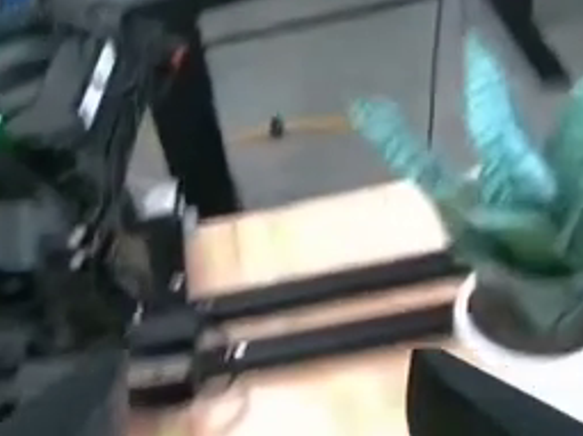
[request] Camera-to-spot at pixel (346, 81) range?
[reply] approximately 2.48 metres
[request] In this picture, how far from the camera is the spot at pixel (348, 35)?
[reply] approximately 2.71 metres
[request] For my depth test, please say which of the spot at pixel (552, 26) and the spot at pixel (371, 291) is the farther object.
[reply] the spot at pixel (552, 26)
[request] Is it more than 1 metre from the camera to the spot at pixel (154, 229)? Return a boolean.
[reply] false
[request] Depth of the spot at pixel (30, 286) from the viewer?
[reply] approximately 0.33 metres
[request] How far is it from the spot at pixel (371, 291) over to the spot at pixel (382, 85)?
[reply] approximately 1.90 metres
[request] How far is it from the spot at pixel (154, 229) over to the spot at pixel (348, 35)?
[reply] approximately 2.17 metres
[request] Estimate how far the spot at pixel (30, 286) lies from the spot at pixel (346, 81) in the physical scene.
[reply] approximately 2.22 metres
